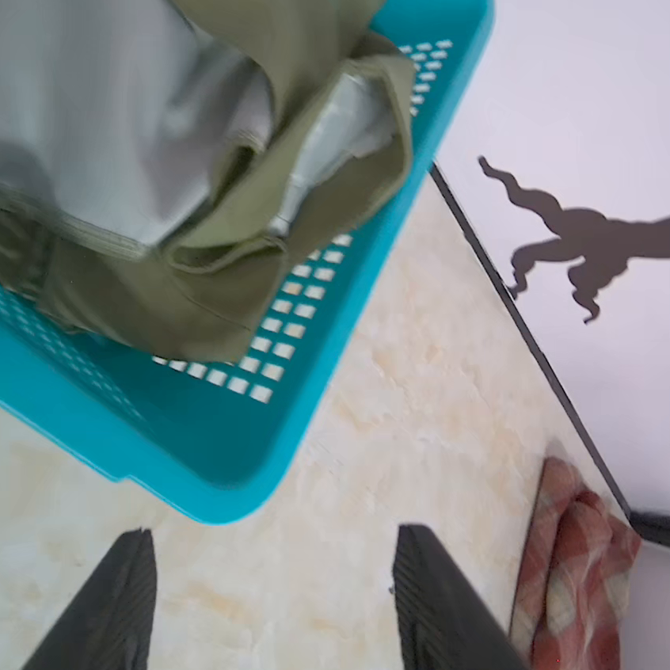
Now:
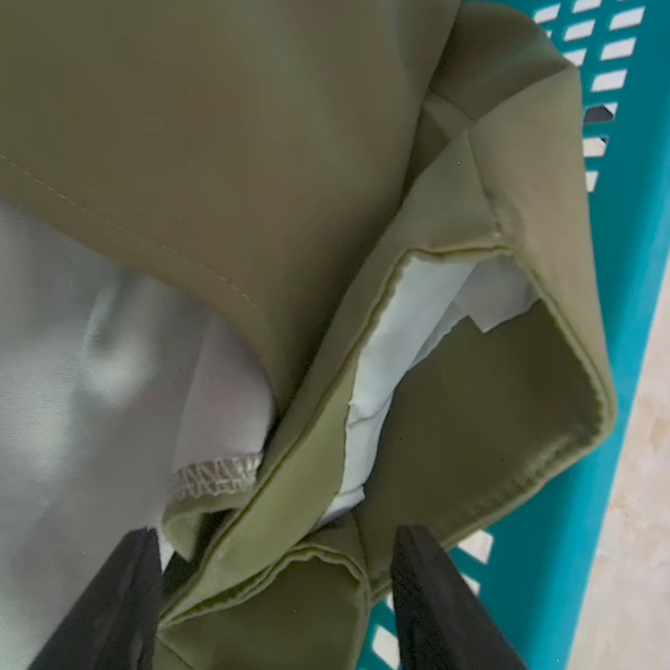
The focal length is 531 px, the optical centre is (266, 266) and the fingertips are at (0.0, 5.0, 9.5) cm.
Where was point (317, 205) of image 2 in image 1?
[290, 68]
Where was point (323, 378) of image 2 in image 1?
[298, 122]
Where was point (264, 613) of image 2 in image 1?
[226, 275]
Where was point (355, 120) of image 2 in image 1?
[311, 46]
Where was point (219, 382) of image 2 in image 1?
[255, 104]
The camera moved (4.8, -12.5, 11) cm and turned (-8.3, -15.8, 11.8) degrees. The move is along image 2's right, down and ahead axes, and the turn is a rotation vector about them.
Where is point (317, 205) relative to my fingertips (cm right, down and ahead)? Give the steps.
In image 1: (290, 68)
Lens distortion: small
Without the rotation = (290, 68) rotated by (8.3, 15.8, -11.8) degrees = (393, -53)
Shift in y = -53 - 205 = -258 px
Pixels from centre = -53 - 266 = -319 px
Depth = (focal length × move down - pixels from centre × move ahead) / shift = (531 × (-12.5) - (-319) × 11) / (-258) = (-6637.5 - (-3509)) / (-258) = -3128.5 / (-258) = 12.1 cm
Right of the camera = (x - centre x) × depth / focal length = (317 - 266) × 12.1 / 531 = 1.2 cm
Down from the camera = (y - centre y) × depth / focal length = (205 - 266) × 12.1 / 531 = -1.4 cm
Offset = (right, down, depth) - fingertips = (1.2, -1.4, 12.1) - (0.0, 5.0, 9.5) = (1.2, -6.4, 2.6) cm
Would the fingertips close on that exact spot? no
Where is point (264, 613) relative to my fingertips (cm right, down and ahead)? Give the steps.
In image 1: (226, 275)
Lens distortion: small
Without the rotation = (226, 275) rotated by (8.3, 15.8, -11.8) degrees = (368, 190)
Shift in y = 190 - 613 = -423 px
Pixels from centre = 190 - 266 = -76 px
Depth = (focal length × move down - pixels from centre × move ahead) / shift = (531 × (-12.5) - (-76) × 11) / (-423) = (-6637.5 - (-836)) / (-423) = -5801.5 / (-423) = 13.7 cm
Right of the camera ≈ 0.0 cm
Down from the camera ≈ 8.4 cm
Offset = (right, down, depth) - fingertips = (0.0, 8.4, 13.7) - (0.0, 5.0, 9.5) = (0.0, 3.4, 4.2) cm
Would the fingertips close on that exact spot? no
